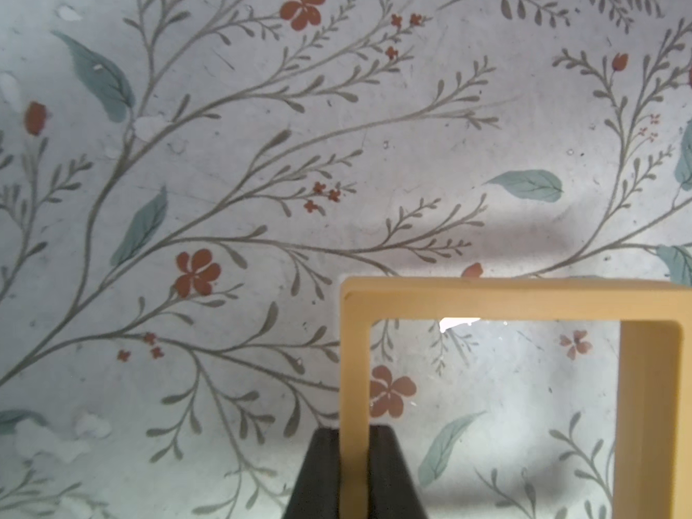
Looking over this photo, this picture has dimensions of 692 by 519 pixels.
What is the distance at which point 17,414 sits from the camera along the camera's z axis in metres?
0.121

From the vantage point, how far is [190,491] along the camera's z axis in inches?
4.86

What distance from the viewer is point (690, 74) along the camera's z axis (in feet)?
0.395

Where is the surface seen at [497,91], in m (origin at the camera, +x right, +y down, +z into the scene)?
(0.054, -0.056, 0.119)

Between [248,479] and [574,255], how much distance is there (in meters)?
0.136

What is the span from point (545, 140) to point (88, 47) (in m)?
0.157

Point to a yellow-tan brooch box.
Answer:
(509,298)

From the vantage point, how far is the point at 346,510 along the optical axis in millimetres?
79

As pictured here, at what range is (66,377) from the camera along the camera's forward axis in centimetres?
12.0

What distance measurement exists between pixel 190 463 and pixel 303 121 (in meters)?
0.115

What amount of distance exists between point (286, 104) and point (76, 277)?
0.087 metres

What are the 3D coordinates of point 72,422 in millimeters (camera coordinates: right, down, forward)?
(-90, 50, 121)

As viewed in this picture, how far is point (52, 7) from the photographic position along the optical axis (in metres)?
0.115

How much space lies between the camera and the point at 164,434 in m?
0.122

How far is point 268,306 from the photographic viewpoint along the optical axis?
0.121 meters
